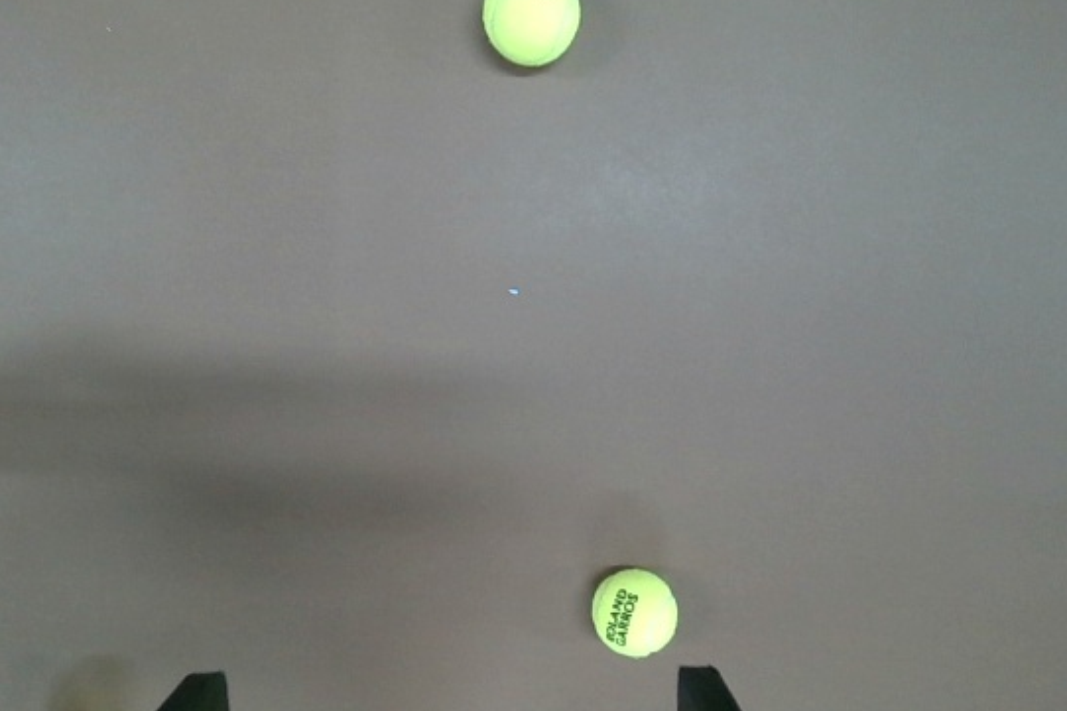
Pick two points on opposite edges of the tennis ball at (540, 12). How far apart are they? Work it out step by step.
Physical span ~ 6.7 cm
Edges: (483, 12), (579, 12)
Apparent span = 579 - 483 = 96 px
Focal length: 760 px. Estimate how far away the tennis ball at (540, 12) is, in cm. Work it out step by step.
Distance = focal length * physical span / apparent span = 760 * 6.7 / 96 = 53.0 cm
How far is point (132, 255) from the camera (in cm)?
60.2
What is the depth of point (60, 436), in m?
0.629
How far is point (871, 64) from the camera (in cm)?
57.3
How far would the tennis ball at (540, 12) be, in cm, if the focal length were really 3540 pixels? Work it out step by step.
Distance = focal length * physical span / apparent span = 3540 * 6.7 / 96 = 247.1 cm
